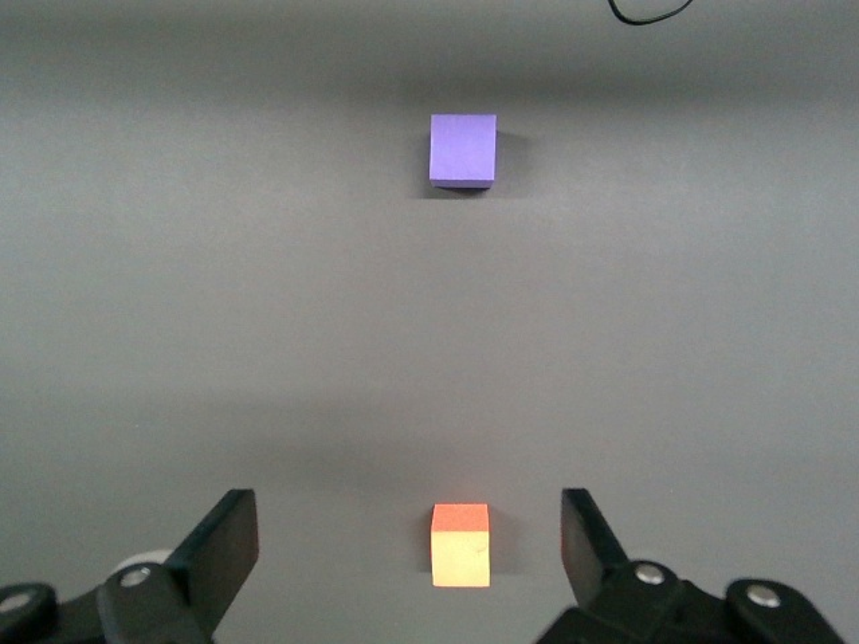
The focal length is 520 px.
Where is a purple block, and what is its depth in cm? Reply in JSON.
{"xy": [461, 137], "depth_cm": 48.8}
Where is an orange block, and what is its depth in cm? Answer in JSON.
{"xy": [461, 523], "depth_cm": 55.4}
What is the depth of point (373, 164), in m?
0.550
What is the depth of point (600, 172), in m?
0.537
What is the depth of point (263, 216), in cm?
56.5
